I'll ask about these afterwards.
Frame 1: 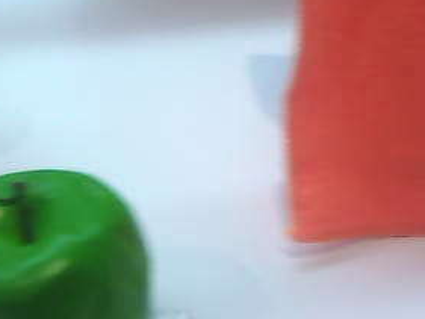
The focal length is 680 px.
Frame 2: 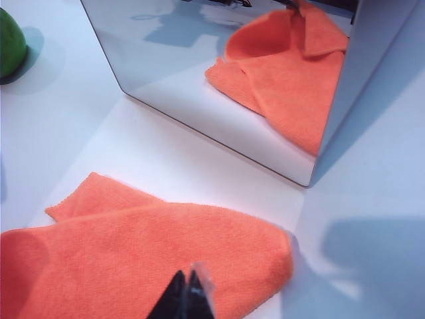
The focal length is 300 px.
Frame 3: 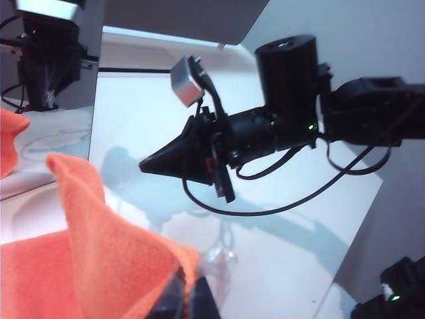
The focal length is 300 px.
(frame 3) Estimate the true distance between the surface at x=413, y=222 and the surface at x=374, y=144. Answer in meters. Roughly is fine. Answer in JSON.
{"estimate_m": 0.92}
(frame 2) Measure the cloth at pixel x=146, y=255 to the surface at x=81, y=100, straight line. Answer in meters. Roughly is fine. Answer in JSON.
{"estimate_m": 0.18}
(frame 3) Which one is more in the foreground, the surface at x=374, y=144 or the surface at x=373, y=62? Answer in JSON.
{"estimate": "surface at x=374, y=144"}
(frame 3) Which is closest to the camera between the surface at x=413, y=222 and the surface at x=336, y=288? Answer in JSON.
{"estimate": "surface at x=336, y=288"}
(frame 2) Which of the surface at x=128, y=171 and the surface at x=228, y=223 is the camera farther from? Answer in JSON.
{"estimate": "surface at x=128, y=171"}
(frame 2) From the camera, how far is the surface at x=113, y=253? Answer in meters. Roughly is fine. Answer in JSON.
{"estimate_m": 0.22}
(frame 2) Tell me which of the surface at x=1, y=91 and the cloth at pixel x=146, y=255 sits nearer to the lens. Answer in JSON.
{"estimate": "cloth at pixel x=146, y=255"}
